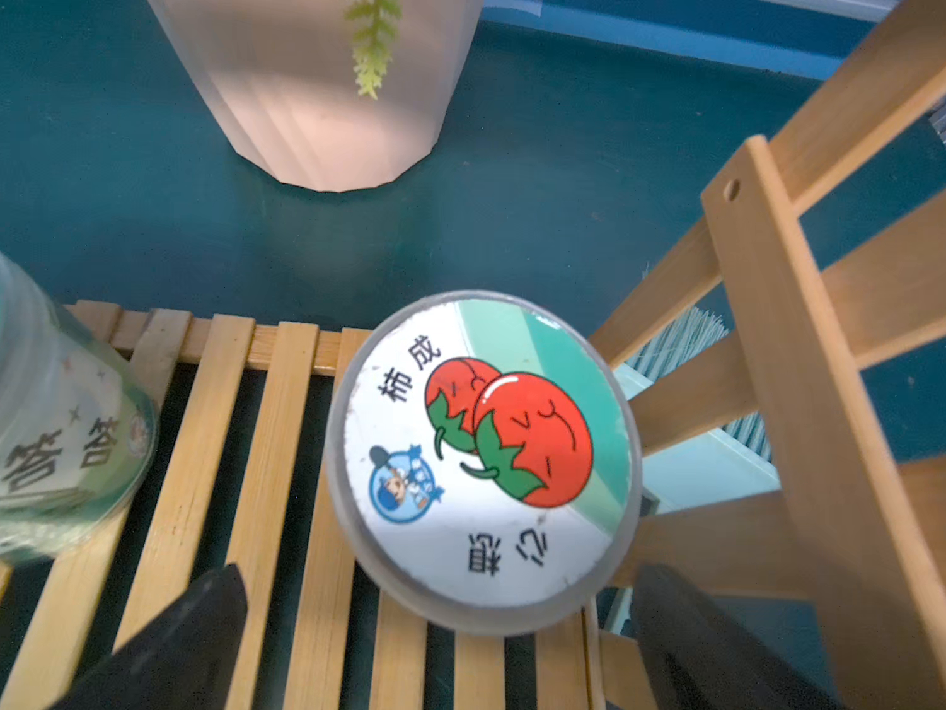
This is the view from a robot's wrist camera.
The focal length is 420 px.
how far should the hand go to the side and up or down to be in front of the seed container at pixel 483,459
Answer in a sentence. Answer: The planar move that aligns the end effector with the seed container at pixel 483,459 is 1.2 centimeters right and 1.7 centimeters up.
how much further forward from the gripper tips to the seed container at pixel 483,459
Answer in a sentence. Answer: Measured along the approach axis, the fingertips are short of the seed container at pixel 483,459 by 2.4 centimeters.
